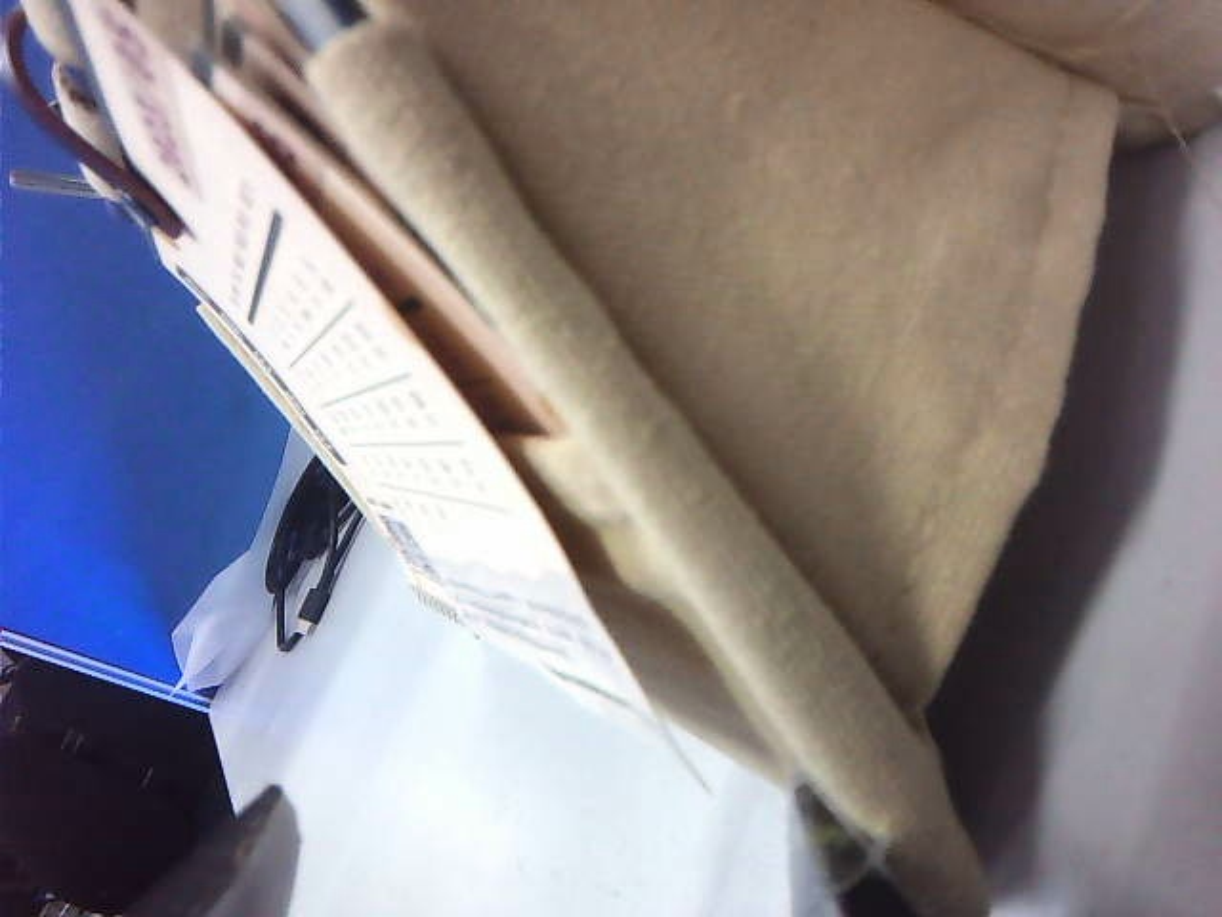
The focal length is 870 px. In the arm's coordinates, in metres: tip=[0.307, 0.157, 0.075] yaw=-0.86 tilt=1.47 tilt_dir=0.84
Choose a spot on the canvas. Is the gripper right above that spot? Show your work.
Canvas: pixel (764, 325)
Where the gripper would land: below the picture
Offset right in the picture ≈ 0.044 m
Offset up in the picture ≈ 0.037 m
Picture right, in the arm's axes = (cos(yaw), sin(yaw)) = (cos(-0.86), sin(-0.86)) = (0.652, -0.758)
Picture up, in the arm's axes = (-sin(yaw), cos(yaw)) = (0.758, 0.652)
Move = offset right · picture right + offset up · picture up = 0.044 · (0.652, -0.758) + 0.037 · (0.758, 0.652) = (0.057, -0.009) m
Goal = tip + move = (0.307, 0.157) + (0.057, -0.009) = (0.364, 0.148) m
Distance to move = √(0.057² + (-0.009)²) = 0.058 m
Lined up (within 0.02 m)? 0.058 ≥ 0.02, so no
